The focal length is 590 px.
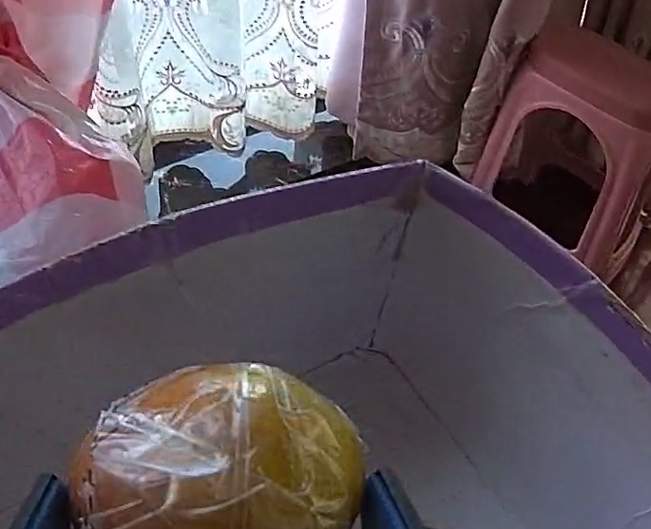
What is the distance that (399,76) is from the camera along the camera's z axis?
3.301 ft

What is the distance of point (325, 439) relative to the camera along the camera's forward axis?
0.104 m

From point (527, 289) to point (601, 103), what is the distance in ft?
2.586

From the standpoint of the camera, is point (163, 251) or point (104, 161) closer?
point (163, 251)

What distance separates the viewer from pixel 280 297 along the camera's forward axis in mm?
232

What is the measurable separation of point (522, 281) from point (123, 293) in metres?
0.141

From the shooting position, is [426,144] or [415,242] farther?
[426,144]

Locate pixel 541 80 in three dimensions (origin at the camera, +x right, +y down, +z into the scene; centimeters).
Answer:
(36.3, -30.7, 89.4)

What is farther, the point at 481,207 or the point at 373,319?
the point at 373,319

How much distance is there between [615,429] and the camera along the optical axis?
0.190m

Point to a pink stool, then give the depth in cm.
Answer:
[592,114], 86.1 cm

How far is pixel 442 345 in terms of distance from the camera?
0.837 feet

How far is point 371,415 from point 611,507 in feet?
0.396

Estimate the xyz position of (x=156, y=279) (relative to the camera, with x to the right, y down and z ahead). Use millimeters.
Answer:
(-56, 5, 190)

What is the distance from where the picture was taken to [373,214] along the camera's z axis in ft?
0.731

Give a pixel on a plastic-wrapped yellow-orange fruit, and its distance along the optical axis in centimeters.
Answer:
(215, 496), 8.9 centimeters

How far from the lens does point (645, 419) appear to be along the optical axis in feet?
0.585

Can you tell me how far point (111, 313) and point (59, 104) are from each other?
0.118 m

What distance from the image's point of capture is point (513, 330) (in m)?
0.219
